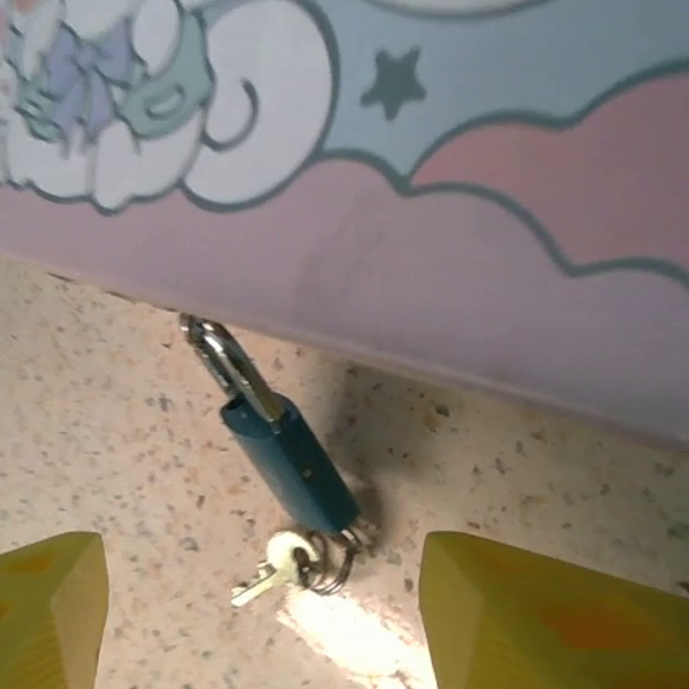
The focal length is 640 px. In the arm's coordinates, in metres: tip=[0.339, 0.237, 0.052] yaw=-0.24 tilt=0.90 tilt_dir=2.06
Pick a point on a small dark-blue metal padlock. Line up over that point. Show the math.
Small dark-blue metal padlock: pixel (287, 458)
Where the gripper would land: (404, 528)
Offset right in the picture ≈ -0.007 m
Offset up in the picture ≈ 0.014 m
Picture right, in the arm's axes = (cos(yaw), sin(yaw)) = (cos(-0.24), sin(-0.24)) = (0.971, -0.238)
Picture up, in the arm's axes = (-sin(yaw), cos(yaw)) = (0.238, 0.971)
Move = offset right · picture right + offset up · picture up = -0.007 · (0.971, -0.238) + 0.014 · (0.238, 0.971) = (-0.003, 0.015) m
Target = tip + move = (0.339, 0.237) + (-0.003, 0.015) = (0.336, 0.252) m
Length of the move = √((-0.003)² + 0.015²) = 0.015 m
Lined up to begin with (within 0.02 m)? 0.015 < 0.02, so yes
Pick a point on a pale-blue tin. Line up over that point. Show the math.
Pale-blue tin: pixel (461, 114)
Where the gripper would land: (404, 528)
Offset right in the picture ≈ 0.047 m
Offset up in the picture ≈ 0.041 m
Picture right, in the arm's axes = (cos(yaw), sin(yaw)) = (cos(-0.24), sin(-0.24)) = (0.971, -0.238)
Picture up, in the arm's axes = (-sin(yaw), cos(yaw)) = (0.238, 0.971)
Move = offset right · picture right + offset up · picture up = 0.047 · (0.971, -0.238) + 0.041 · (0.238, 0.971) = (0.055, 0.029) m
Target = tip + move = (0.339, 0.237) + (0.055, 0.029) = (0.394, 0.266) m
Length of the move = √(0.055² + 0.029²) = 0.062 m
Lined up to begin with (within 0.02 m)? 0.062 ≥ 0.02, so no
